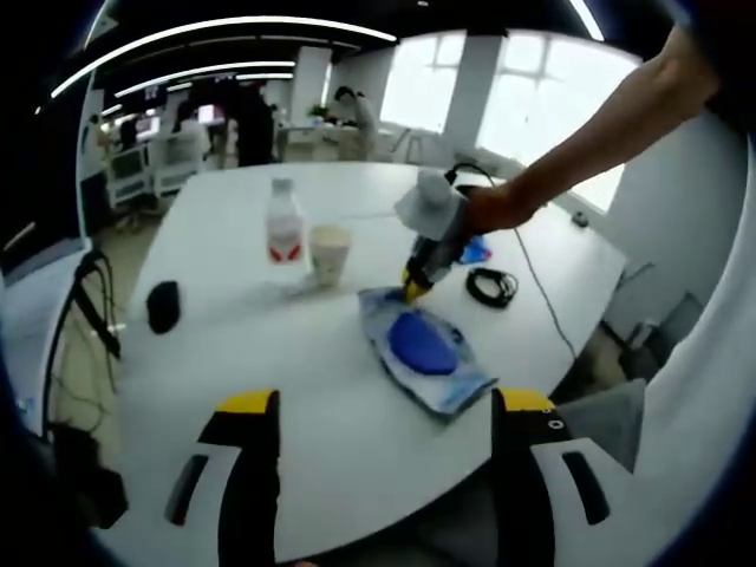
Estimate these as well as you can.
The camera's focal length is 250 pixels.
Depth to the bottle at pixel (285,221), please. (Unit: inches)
Around 11.4in.
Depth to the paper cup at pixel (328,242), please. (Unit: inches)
Around 13.7in.
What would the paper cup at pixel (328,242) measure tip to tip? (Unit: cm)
Around 9.2cm.
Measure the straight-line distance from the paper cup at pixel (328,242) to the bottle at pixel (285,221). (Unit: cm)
Around 7.6cm.
